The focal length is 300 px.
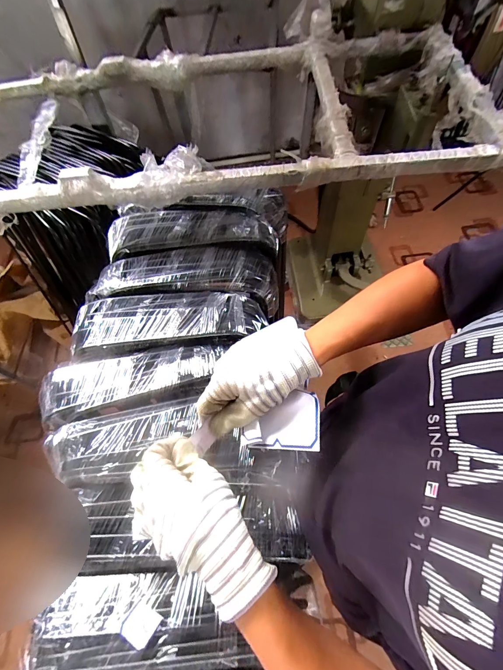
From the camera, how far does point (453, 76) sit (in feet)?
2.112

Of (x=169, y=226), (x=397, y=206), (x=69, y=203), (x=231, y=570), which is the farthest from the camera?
(x=397, y=206)

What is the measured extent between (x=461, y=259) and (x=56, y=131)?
3.516 ft

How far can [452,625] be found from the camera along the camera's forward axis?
13.5 cm

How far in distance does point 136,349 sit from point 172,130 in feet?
4.712

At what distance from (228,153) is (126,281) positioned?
204.2 cm

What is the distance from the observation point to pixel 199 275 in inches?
21.98

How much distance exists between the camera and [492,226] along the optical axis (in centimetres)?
182.3

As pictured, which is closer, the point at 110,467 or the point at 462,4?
the point at 110,467

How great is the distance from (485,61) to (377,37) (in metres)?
0.381

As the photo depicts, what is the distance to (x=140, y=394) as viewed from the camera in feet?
1.472

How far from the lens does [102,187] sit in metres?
0.540

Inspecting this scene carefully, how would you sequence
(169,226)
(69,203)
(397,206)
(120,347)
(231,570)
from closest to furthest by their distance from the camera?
1. (231,570)
2. (120,347)
3. (69,203)
4. (169,226)
5. (397,206)

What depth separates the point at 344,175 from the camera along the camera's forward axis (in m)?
0.540

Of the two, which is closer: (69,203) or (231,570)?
(231,570)

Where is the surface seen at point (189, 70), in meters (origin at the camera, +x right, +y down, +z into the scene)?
(-0.154, -0.643, 0.768)

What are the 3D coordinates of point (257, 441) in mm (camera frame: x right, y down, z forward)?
(5, 106, 293)

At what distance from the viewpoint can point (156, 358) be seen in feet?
1.602

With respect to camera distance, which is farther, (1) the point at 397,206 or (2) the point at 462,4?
(1) the point at 397,206

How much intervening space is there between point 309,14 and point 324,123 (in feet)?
1.243

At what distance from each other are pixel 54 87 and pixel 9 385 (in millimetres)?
1353

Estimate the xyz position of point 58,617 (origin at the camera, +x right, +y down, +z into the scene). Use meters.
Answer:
(-0.233, 0.340, 0.338)

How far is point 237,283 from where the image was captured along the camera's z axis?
55.9 cm
